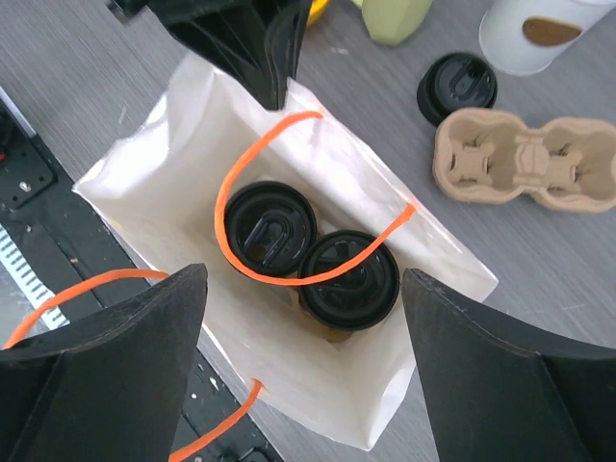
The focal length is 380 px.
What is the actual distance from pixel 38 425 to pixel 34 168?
0.52m

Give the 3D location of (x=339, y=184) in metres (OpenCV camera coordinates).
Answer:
(0.021, -0.032, 0.264)

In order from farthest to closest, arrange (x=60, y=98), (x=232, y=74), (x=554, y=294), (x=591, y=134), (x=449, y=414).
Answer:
(x=60, y=98) > (x=554, y=294) > (x=591, y=134) > (x=232, y=74) > (x=449, y=414)

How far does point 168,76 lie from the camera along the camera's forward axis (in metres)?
0.49

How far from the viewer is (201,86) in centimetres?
22.8

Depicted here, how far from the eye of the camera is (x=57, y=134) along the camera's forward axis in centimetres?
48.2

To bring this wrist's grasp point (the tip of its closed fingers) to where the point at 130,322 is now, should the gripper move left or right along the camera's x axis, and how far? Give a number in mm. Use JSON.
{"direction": "left", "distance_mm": 40}

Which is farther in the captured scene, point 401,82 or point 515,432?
point 401,82

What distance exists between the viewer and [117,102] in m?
0.49

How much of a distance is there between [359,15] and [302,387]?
0.47 meters

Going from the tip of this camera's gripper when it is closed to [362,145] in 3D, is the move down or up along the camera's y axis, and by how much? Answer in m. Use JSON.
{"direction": "up", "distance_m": 0.065}

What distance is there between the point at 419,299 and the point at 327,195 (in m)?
0.19

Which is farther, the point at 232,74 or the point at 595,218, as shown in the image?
the point at 595,218

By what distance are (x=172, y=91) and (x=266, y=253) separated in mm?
159

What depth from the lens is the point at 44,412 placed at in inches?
2.38

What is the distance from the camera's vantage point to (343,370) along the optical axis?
0.31 m

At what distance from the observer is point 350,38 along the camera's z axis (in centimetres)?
49.2

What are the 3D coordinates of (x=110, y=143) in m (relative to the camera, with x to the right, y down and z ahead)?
(-0.256, -0.111, 0.480)

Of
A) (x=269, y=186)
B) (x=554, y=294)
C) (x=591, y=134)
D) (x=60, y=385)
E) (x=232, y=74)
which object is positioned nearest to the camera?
(x=60, y=385)

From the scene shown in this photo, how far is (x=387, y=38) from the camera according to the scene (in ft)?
1.52

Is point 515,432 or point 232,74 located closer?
point 515,432

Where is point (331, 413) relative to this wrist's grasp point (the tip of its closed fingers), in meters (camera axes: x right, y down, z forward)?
(0.016, 0.088, 0.068)

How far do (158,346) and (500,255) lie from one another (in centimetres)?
45.5

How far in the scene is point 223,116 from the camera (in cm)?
26.8

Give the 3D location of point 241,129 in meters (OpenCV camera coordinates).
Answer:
(-0.052, -0.077, 0.287)

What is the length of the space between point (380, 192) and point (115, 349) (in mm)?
181

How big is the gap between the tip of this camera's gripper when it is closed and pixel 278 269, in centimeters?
18.4
